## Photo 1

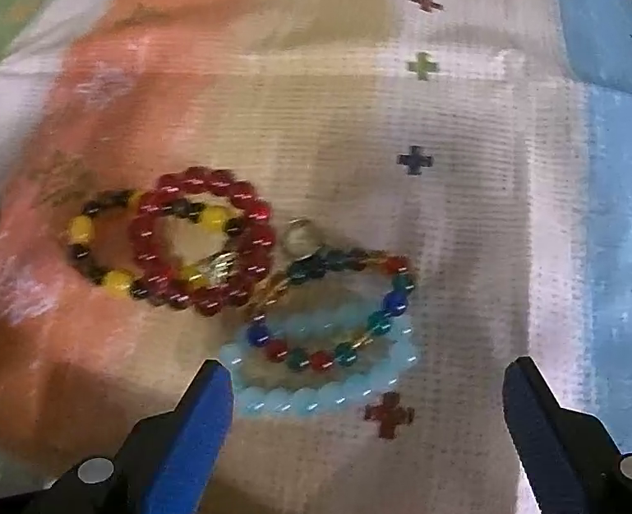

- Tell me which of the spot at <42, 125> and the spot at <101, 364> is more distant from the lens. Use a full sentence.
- Between the spot at <42, 125> and the spot at <101, 364>, the more distant from the lens is the spot at <42, 125>.
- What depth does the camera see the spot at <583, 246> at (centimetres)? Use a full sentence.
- The spot at <583, 246> has a depth from the camera of 20 cm.
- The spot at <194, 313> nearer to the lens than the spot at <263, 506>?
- no
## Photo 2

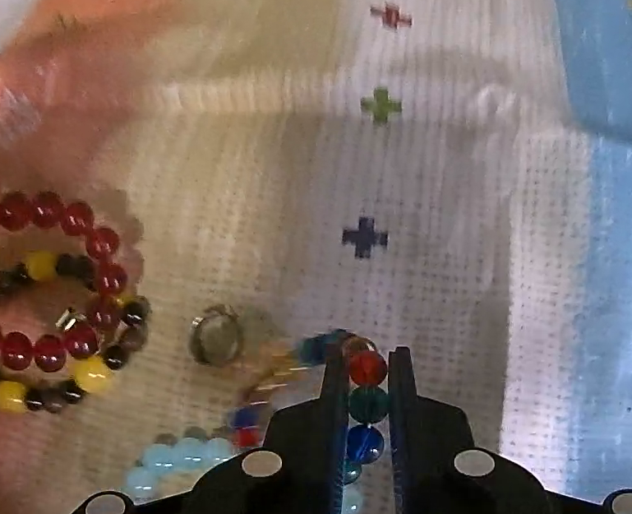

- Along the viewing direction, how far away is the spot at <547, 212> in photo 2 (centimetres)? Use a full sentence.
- Relative to the camera, the spot at <547, 212> in photo 2 sits at a depth of 18 cm.
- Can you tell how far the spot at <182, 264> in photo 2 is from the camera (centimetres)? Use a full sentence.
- The z-distance from the camera to the spot at <182, 264> in photo 2 is 19 cm.
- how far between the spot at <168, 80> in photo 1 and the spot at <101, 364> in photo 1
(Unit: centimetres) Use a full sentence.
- The distance separating the spot at <168, 80> in photo 1 and the spot at <101, 364> in photo 1 is roughly 16 cm.
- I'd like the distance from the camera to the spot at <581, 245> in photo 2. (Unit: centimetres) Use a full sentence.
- From the lens, the spot at <581, 245> in photo 2 is about 17 cm away.
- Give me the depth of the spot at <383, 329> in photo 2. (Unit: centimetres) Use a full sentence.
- The camera is separated from the spot at <383, 329> in photo 2 by 17 cm.
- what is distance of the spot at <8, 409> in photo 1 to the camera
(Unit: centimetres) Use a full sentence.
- Measured from the camera, the spot at <8, 409> in photo 1 is 21 cm away.
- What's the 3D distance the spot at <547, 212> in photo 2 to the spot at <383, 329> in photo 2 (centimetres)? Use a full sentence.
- From the spot at <547, 212> in photo 2 to the spot at <383, 329> in photo 2 it is 8 cm.
